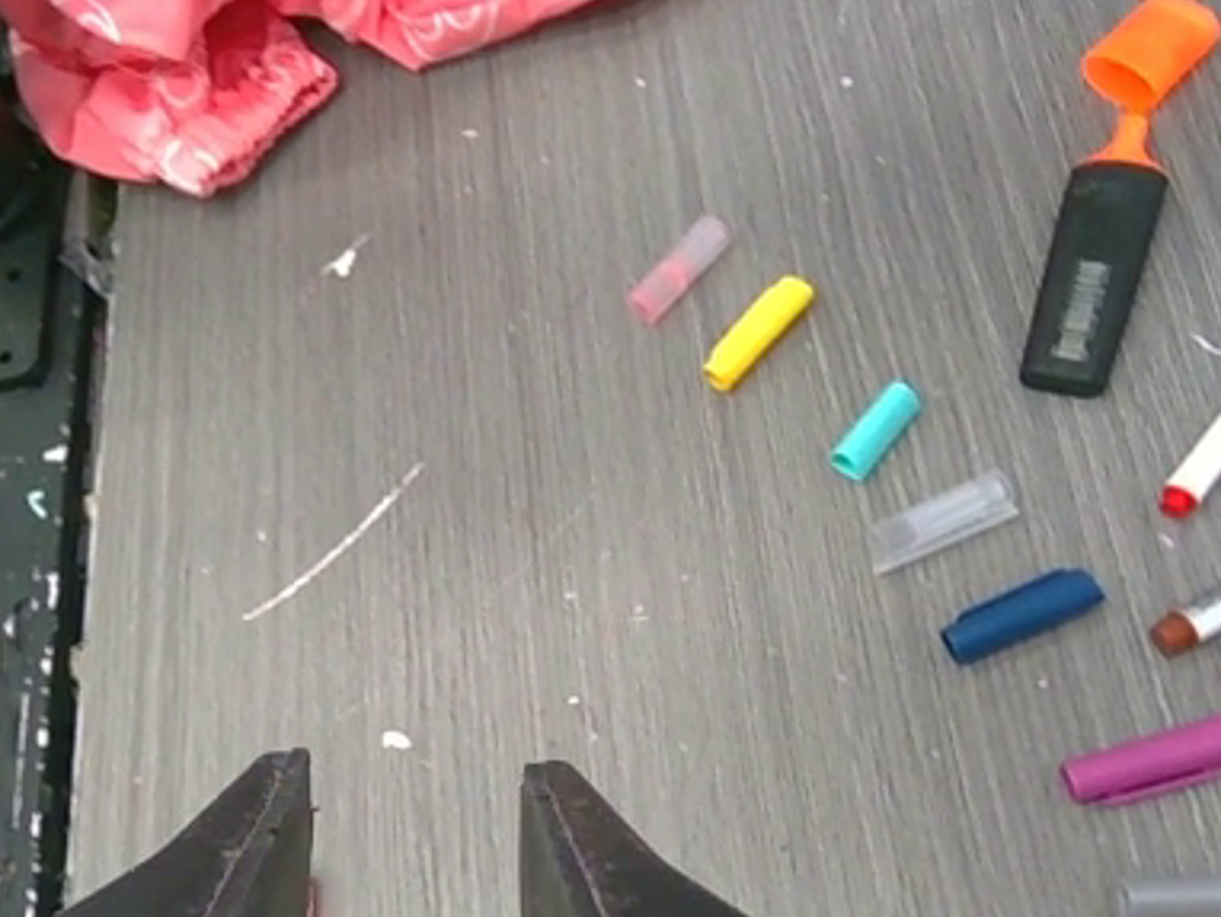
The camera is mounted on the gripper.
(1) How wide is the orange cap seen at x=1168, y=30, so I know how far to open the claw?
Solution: Approximately 2.5 centimeters.
